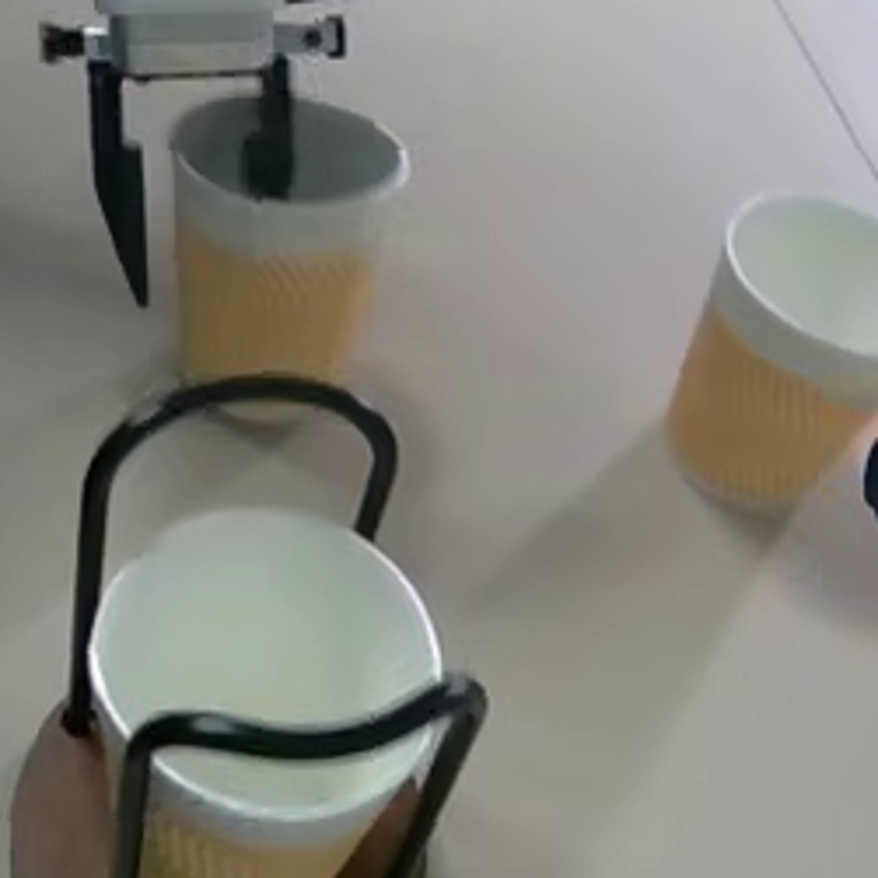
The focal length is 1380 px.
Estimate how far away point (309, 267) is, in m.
0.414
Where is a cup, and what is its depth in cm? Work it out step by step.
Location: (834, 302)
Endpoints: (767, 513), (865, 210)
Apparent size = √((865 - 767)² + (513 - 210)²) = 318 px
True size ≈ 10.5 cm
Distance = focal length × true size / apparent size = 1380 × 10.5 / 318 = 45.6 cm
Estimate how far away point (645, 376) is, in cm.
49.6
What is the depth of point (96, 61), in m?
0.380
